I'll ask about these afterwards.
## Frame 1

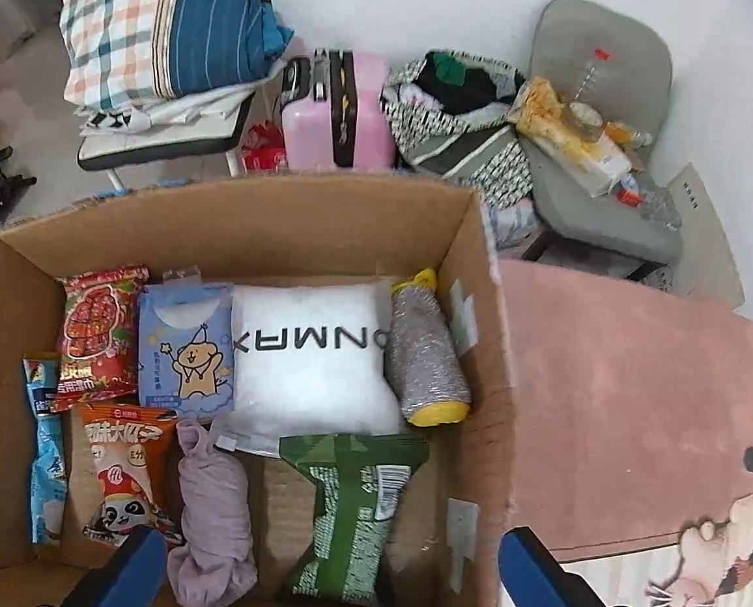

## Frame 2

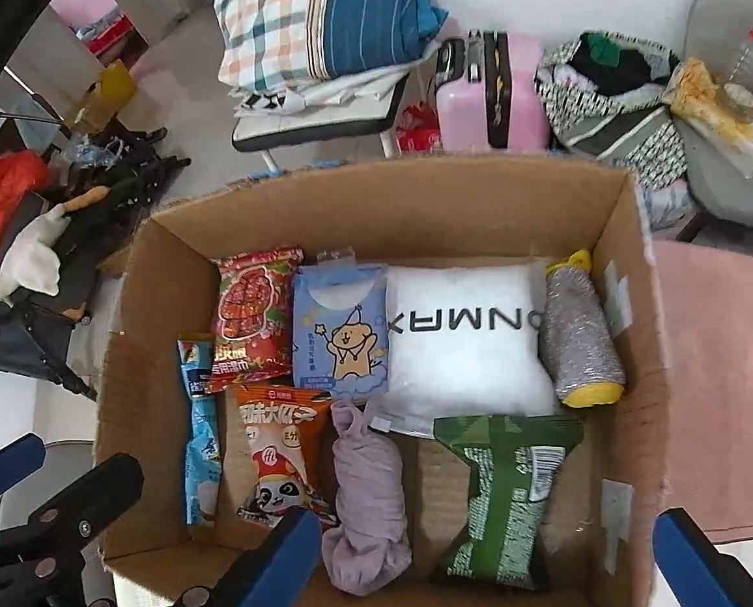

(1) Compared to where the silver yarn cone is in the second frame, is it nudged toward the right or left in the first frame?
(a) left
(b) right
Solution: a
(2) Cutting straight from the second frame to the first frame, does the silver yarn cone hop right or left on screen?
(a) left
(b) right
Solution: a
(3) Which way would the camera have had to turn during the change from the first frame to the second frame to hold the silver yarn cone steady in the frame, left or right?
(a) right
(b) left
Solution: a
